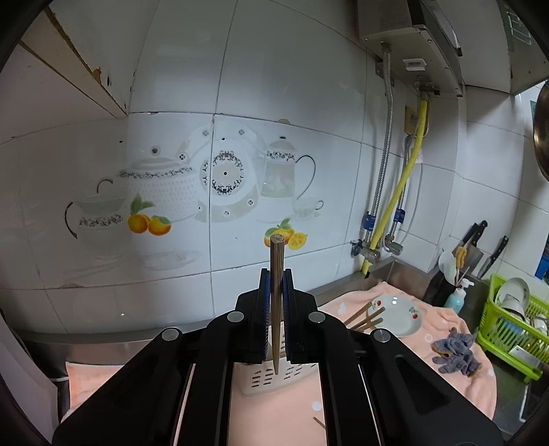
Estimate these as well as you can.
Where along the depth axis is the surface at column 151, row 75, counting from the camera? 19.2 cm
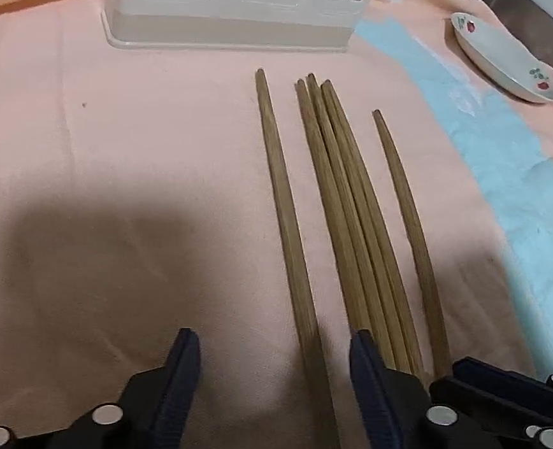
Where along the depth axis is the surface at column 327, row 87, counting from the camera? 24.2 cm
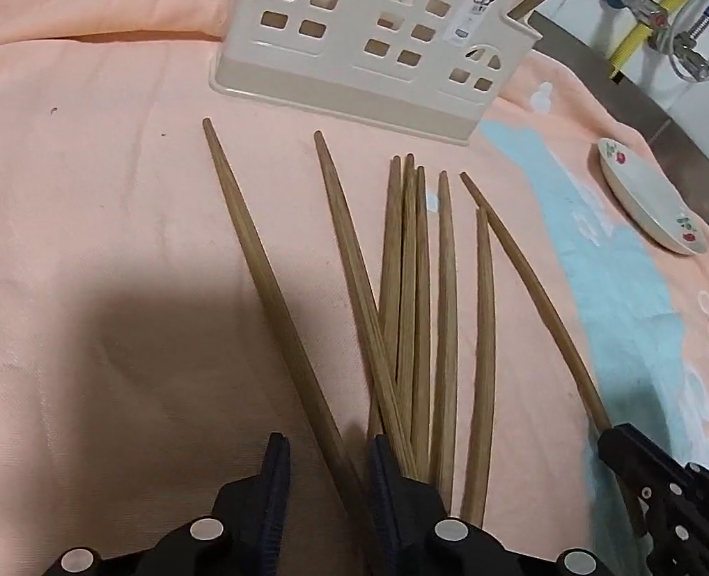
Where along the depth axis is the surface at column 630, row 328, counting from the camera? 25.9 cm
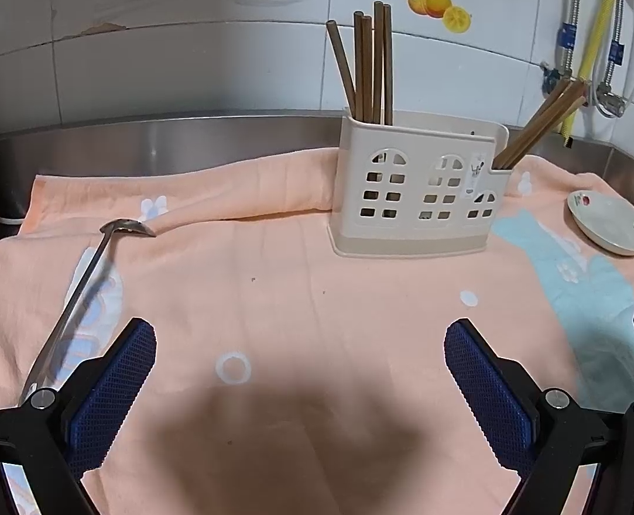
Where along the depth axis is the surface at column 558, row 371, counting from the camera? 26.1 cm
